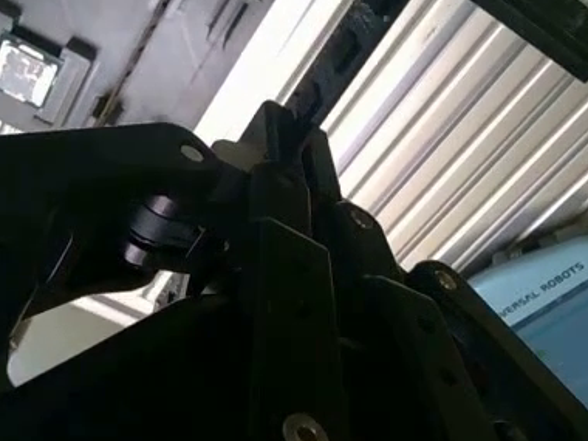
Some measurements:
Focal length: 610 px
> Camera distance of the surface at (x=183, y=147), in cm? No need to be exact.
11cm
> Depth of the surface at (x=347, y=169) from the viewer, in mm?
403mm
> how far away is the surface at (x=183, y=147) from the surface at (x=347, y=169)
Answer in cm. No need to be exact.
30cm
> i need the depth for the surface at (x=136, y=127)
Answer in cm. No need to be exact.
11cm
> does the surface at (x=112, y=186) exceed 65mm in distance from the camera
Yes
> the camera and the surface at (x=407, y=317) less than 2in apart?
No
